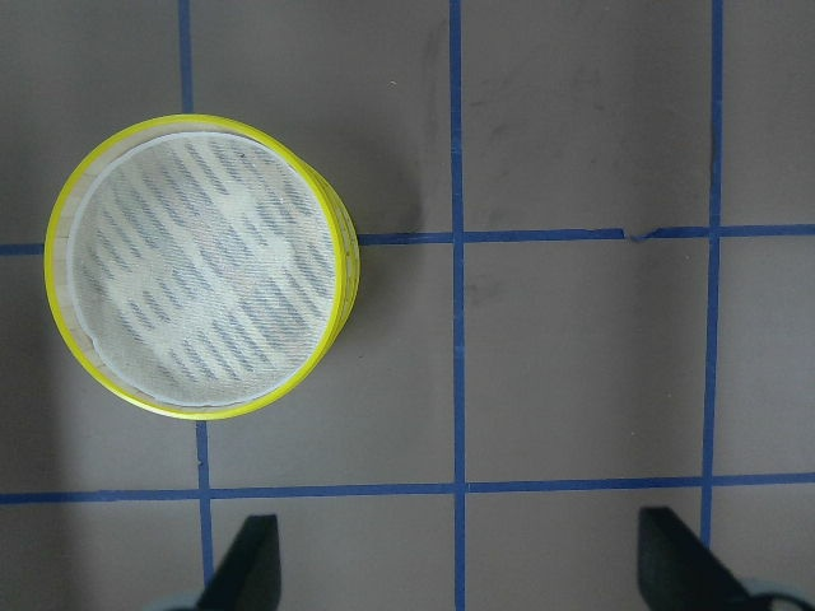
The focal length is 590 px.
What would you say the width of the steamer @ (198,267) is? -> 8.8 inches.
